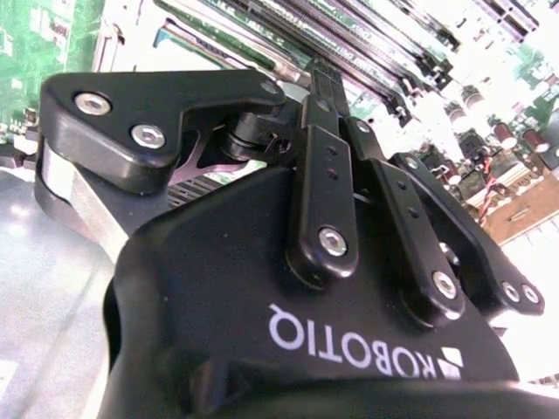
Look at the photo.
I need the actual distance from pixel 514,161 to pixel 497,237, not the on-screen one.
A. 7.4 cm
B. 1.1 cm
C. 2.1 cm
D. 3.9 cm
D.
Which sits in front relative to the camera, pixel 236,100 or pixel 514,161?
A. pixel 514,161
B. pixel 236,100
B.
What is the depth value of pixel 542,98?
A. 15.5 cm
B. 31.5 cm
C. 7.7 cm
A.
